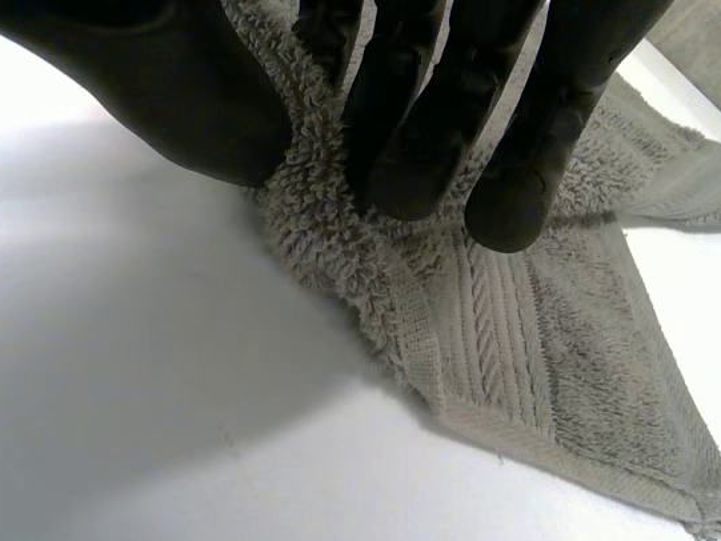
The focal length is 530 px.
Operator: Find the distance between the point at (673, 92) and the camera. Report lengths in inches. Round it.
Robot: ~21 inches.
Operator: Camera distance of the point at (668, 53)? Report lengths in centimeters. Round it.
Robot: ~63 centimeters.
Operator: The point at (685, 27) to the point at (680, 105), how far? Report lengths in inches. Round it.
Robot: ~7 inches.
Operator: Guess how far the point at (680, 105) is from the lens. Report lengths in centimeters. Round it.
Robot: ~51 centimeters.
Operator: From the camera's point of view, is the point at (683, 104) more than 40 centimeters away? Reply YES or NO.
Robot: YES.
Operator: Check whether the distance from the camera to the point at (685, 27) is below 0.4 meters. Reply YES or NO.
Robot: NO.
